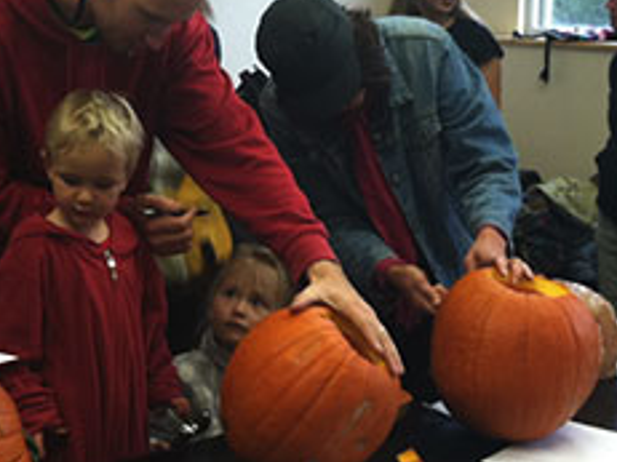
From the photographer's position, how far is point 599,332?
178 centimetres

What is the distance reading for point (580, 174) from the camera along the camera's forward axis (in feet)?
10.3

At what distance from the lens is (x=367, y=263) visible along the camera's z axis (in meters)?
2.18

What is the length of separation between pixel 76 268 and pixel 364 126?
2.49ft

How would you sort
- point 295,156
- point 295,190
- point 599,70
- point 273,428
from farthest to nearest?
point 599,70 → point 295,156 → point 295,190 → point 273,428

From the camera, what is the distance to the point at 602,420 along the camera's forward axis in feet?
6.02

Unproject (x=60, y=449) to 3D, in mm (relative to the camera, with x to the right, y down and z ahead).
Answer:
(-343, 302, 1644)

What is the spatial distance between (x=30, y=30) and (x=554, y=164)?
6.04 ft

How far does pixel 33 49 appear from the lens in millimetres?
1774

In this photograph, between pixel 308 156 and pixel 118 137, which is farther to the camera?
pixel 308 156

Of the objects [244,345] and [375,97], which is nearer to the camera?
[244,345]

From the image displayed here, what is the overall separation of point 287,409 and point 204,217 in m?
1.25

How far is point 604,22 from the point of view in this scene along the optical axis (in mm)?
3406

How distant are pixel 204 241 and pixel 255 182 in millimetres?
762

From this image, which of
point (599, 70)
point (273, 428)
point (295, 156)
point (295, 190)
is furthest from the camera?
point (599, 70)

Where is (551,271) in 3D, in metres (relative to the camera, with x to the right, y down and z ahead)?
(0.58, 0.10, 2.94)

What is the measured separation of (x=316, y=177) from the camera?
91.4 inches

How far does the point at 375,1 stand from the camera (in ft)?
16.4

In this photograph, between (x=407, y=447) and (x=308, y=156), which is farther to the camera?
(x=308, y=156)

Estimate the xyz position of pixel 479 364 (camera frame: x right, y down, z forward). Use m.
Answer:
(0.23, 0.18, 1.66)

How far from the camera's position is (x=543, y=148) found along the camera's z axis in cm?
333

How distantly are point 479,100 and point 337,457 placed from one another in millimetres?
1032

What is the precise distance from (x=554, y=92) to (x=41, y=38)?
5.97 feet
